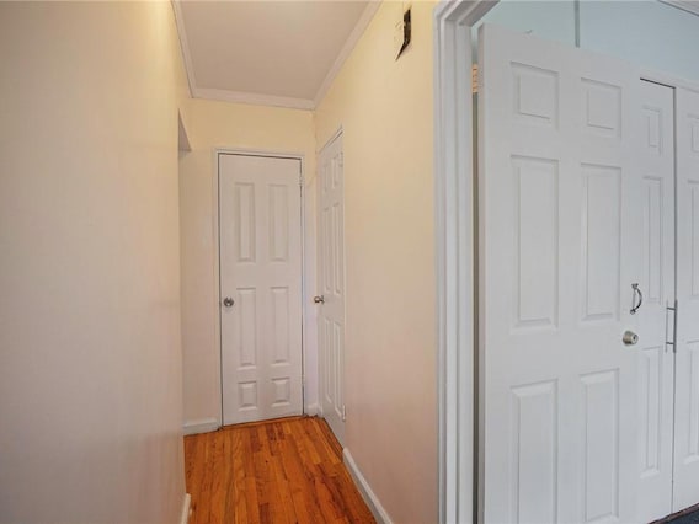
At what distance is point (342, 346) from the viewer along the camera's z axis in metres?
2.32

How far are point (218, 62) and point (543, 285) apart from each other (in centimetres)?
225

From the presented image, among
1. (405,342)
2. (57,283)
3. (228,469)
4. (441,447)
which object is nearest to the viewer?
(57,283)

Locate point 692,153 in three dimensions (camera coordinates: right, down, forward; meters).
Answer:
(1.63, -0.52, 1.62)

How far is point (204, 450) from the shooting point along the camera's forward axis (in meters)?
2.41

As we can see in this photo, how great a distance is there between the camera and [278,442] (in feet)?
8.16

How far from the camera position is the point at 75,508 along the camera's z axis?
597mm

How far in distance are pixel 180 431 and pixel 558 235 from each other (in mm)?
1841

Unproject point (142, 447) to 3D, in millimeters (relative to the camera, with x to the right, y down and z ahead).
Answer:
(-568, 510, 1005)

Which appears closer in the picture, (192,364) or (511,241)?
(511,241)

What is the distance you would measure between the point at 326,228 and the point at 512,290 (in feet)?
5.41

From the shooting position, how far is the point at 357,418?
6.66 feet

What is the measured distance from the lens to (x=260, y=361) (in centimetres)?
281

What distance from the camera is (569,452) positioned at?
1.31m

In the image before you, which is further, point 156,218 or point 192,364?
point 192,364

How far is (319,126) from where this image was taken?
2706mm

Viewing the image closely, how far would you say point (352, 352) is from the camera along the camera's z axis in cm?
210

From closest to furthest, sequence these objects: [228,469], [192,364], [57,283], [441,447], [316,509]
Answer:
[57,283] < [441,447] < [316,509] < [228,469] < [192,364]

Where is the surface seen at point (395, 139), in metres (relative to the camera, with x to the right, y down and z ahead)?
(0.20, -0.52, 1.50)

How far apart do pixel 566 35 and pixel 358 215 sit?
1.22 m

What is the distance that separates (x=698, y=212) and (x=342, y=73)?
2.01 metres

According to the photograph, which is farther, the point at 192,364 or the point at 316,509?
the point at 192,364

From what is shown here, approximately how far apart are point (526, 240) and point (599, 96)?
67 centimetres
